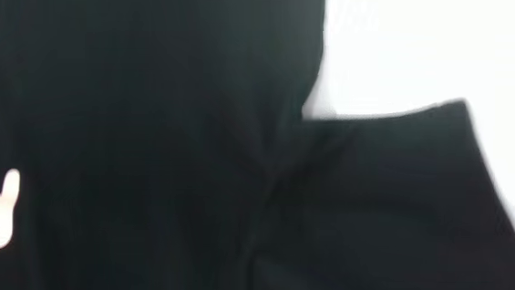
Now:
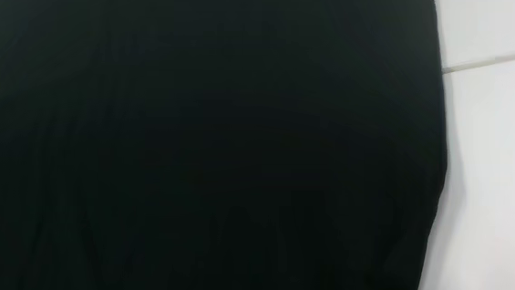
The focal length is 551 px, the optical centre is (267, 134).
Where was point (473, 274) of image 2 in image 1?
[328, 105]
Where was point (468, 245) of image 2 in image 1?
[327, 83]
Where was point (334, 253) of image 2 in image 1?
[219, 90]
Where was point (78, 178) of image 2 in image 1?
out of view
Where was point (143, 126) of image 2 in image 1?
out of view
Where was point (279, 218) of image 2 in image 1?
[174, 59]
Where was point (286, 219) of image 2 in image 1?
[180, 60]
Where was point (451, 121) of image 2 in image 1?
out of view
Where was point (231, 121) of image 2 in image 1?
out of view
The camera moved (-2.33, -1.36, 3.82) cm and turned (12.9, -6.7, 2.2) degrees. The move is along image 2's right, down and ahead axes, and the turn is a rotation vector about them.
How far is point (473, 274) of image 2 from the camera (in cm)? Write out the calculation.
Same point in image 1: (328, 105)
Lens distortion: small
With the camera's turn undone = (328, 105) rotated by (-12.9, 6.7, -2.2) degrees = (397, 227)
Parallax in x = 397 - 473 = -76 px
Pixels from centre = 397 - 267 = 130 px
Depth = (focal length * move right - pixels from centre * move ahead) / parallax = (551 * (-2.33) - 130 * 3.82) / (-76) = (-1283.83 - 496.6) / (-76) = -1780.43 / (-76) = 23.4 cm
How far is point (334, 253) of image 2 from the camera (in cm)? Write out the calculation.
Same point in image 1: (219, 90)
Lens distortion: small
With the camera's turn undone = (219, 90) rotated by (-12.9, 6.7, -2.2) degrees = (284, 215)
Parallax in x = 284 - 334 = -50 px
Pixels from centre = 284 - 267 = 17 px
Depth = (focal length * move right - pixels from centre * move ahead) / parallax = (551 * (-2.33) - 17 * 3.82) / (-50) = (-1283.83 - 64.94) / (-50) = -1348.77 / (-50) = 27.0 cm
